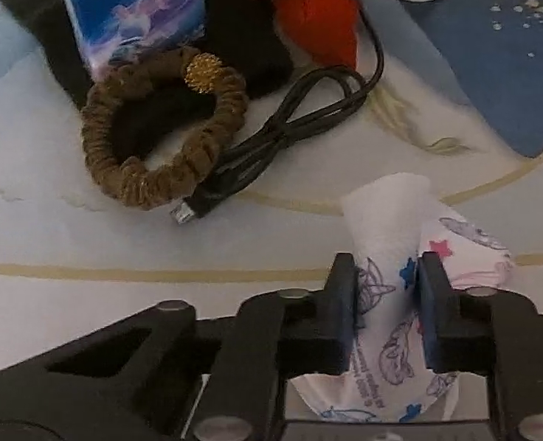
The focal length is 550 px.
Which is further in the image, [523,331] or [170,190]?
[170,190]

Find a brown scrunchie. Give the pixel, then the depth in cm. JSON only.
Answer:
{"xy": [163, 131], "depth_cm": 20.1}

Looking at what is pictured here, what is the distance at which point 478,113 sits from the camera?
0.674ft

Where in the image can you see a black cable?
(296, 124)

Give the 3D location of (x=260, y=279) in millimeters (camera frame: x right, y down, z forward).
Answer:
(-4, 19, 180)

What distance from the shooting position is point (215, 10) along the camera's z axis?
0.222 m

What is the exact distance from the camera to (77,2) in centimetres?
16.9

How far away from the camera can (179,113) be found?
7.91 inches

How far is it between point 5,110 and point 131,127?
0.230 feet

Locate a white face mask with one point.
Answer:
[392,234]

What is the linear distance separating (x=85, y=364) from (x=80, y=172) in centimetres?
13.1

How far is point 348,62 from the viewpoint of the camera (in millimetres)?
211

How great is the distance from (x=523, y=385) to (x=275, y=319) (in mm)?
42

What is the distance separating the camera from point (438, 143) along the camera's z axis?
0.655ft

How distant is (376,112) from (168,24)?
0.088 m

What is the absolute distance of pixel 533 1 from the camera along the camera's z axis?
0.236 meters

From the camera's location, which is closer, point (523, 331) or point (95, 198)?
point (523, 331)

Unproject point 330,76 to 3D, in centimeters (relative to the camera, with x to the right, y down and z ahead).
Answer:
(2.2, -5.6, 20.9)

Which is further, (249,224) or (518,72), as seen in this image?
(518,72)

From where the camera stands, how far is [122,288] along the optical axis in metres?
0.181
